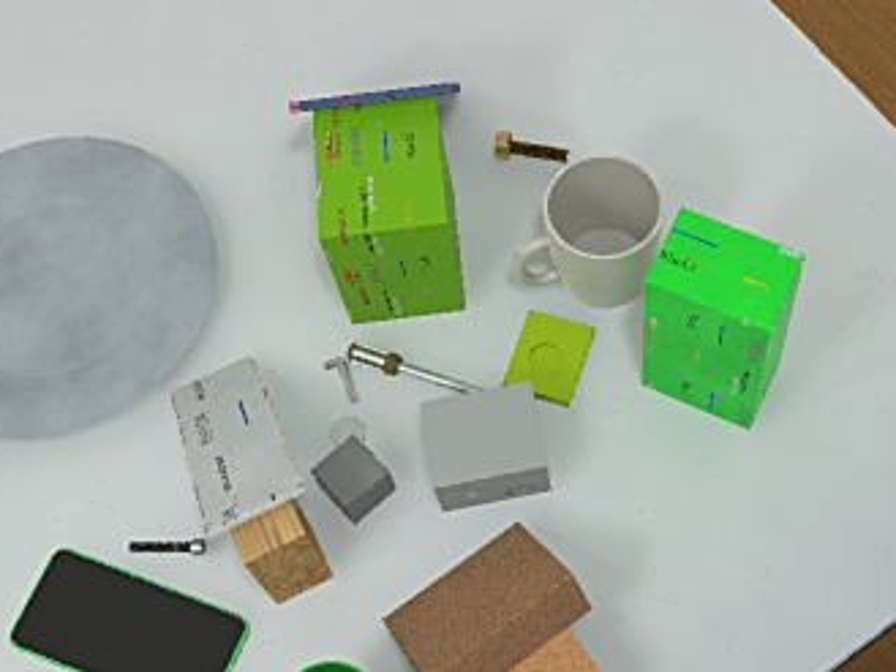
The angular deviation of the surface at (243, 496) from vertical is 54°.
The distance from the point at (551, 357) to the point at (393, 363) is 11.5 cm.
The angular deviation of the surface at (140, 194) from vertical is 77°.
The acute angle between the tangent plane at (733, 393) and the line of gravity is 0°.
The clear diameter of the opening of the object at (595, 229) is 7.9 cm.
